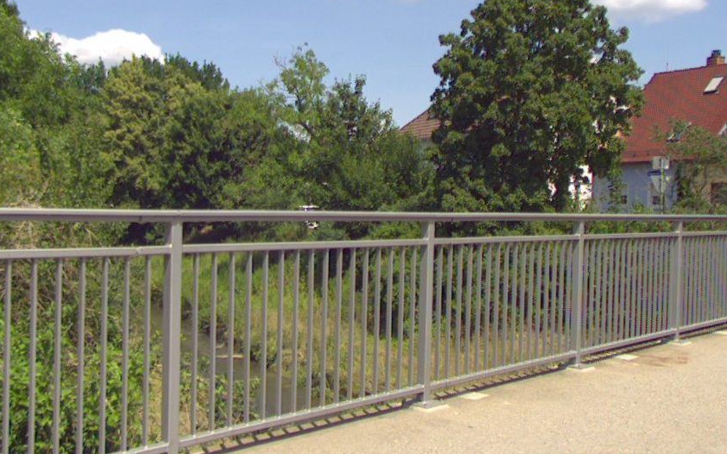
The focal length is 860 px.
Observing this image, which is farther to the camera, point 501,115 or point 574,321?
point 501,115

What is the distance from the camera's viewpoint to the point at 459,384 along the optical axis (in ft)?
83.4

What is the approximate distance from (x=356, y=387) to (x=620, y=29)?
18.7 metres

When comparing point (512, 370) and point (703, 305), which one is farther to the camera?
point (512, 370)

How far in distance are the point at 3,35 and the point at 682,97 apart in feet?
111

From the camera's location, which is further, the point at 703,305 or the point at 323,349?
the point at 323,349

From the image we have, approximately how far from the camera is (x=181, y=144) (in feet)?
226

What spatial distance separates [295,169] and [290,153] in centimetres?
95

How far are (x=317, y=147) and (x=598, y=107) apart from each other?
17.1 meters

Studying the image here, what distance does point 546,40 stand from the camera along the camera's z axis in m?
35.2

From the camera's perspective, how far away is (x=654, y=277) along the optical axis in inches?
353

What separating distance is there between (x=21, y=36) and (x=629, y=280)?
2972 centimetres

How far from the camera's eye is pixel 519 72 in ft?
110

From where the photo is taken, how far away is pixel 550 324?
737cm

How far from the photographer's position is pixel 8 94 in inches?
1314

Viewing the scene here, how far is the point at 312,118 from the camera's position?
167 feet

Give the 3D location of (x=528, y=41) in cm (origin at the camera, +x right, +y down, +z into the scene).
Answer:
(656, -723, 3605)

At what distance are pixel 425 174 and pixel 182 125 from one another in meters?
32.1

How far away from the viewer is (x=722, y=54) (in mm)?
47687

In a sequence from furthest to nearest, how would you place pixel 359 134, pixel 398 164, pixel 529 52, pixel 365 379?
1. pixel 359 134
2. pixel 398 164
3. pixel 529 52
4. pixel 365 379

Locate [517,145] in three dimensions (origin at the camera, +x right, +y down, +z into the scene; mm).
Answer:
(5802, -3039, 34316)

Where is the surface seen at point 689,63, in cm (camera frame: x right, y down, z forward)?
(1724, -849, 4896)

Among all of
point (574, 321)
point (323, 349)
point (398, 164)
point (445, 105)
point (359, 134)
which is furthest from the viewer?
point (359, 134)
